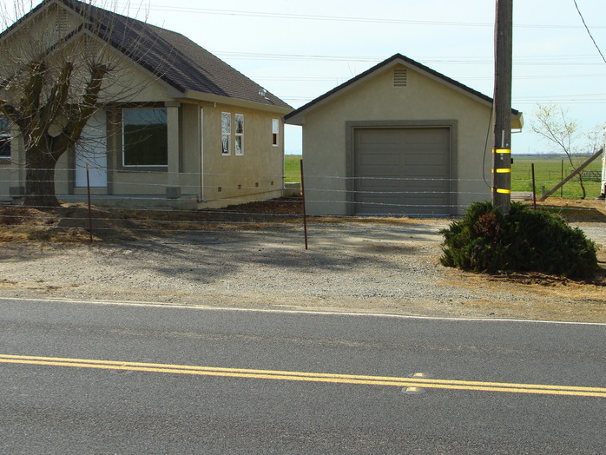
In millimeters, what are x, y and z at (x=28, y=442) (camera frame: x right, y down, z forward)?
(-1837, 1436, 4751)

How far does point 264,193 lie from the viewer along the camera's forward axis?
87.5 feet

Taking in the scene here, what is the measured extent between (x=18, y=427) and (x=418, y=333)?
4354 millimetres

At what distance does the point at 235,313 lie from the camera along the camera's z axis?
8859 mm

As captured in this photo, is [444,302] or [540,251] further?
[540,251]

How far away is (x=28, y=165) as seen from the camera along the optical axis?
17.2 m

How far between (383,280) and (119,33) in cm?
1299

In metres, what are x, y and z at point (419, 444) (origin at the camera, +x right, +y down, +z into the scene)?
(0.78, 1.45, 4.75)

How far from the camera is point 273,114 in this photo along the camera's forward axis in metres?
27.9

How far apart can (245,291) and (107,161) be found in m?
12.5

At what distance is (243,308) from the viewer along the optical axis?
30.2ft

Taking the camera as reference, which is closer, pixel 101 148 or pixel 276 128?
pixel 101 148

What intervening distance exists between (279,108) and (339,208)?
810cm

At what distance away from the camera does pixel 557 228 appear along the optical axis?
1162 cm

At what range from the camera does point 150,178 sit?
2143 cm

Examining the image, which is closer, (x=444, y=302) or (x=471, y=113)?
(x=444, y=302)

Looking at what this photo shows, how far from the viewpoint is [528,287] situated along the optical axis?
425 inches

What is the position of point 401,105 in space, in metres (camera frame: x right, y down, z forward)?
(2.73, -3.39, 19.72)

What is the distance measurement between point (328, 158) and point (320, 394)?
49.1 ft

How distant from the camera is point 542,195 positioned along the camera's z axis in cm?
2640

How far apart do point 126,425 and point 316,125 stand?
15.9 meters

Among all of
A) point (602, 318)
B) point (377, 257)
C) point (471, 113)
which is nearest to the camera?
point (602, 318)

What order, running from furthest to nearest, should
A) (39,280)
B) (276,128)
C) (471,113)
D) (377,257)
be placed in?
1. (276,128)
2. (471,113)
3. (377,257)
4. (39,280)
